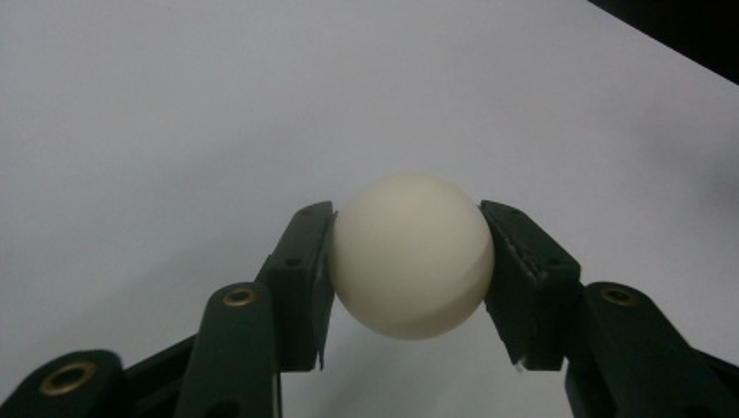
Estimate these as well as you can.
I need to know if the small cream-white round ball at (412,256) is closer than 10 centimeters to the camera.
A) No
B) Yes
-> B) Yes
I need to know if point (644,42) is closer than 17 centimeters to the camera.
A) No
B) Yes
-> A) No
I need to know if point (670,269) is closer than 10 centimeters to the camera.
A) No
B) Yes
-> A) No
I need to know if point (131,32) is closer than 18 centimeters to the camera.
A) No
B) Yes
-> A) No
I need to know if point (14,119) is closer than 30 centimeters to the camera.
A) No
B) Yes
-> B) Yes
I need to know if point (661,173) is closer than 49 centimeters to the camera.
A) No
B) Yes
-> B) Yes
